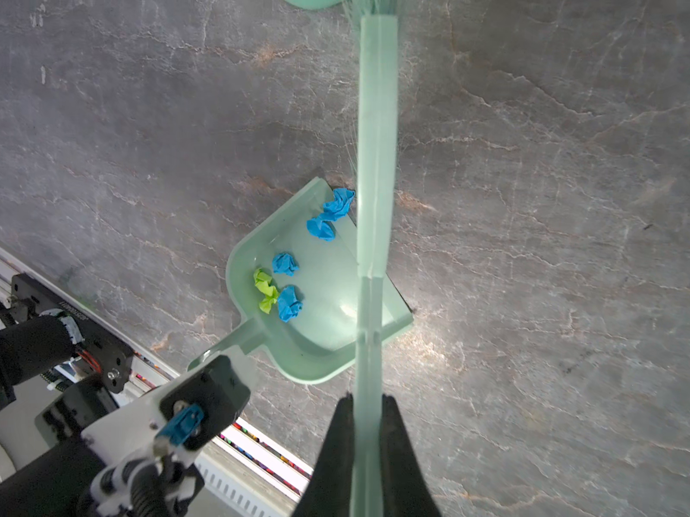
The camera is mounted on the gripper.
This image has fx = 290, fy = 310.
distance from the surface at (593, 351) to the surface at (377, 156) - 24.5 centimeters
distance from the surface at (577, 46) to the surface at (233, 101) - 26.6 centimeters
distance from the surface at (555, 211) to the surface at (342, 25) - 20.8 centimeters
the surface at (342, 25) range from camera - 21.9 centimeters
